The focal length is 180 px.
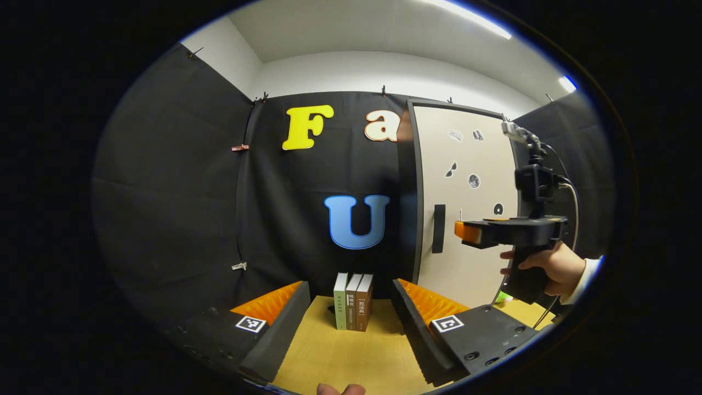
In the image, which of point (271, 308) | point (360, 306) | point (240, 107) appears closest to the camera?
point (271, 308)

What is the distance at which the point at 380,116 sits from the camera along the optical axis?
0.88 m

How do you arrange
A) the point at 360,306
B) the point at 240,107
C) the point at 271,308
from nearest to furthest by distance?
the point at 271,308 → the point at 360,306 → the point at 240,107

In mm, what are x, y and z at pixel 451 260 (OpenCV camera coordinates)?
(292, 197, 419)

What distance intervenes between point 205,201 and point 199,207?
4.3 centimetres

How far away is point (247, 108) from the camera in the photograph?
2.492ft

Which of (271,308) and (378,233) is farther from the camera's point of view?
(378,233)

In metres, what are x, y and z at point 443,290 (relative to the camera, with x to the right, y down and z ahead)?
(0.291, 0.321, 0.424)

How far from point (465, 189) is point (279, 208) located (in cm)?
79.4

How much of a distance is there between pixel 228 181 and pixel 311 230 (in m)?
0.50

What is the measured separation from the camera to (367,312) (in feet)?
1.76

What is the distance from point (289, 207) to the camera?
83.9 cm

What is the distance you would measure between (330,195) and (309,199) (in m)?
0.11

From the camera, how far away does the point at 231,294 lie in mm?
578

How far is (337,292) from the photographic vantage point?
53.2cm

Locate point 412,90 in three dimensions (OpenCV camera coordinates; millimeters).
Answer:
(401, -809, 873)

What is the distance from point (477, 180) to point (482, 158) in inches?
3.29

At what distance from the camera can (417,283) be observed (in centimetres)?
44.2

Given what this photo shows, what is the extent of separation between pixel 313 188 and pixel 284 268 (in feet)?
1.71

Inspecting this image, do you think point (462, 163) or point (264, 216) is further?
point (264, 216)

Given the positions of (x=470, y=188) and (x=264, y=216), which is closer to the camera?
(x=470, y=188)

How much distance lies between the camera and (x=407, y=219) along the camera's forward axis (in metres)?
0.58

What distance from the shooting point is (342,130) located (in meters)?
0.88
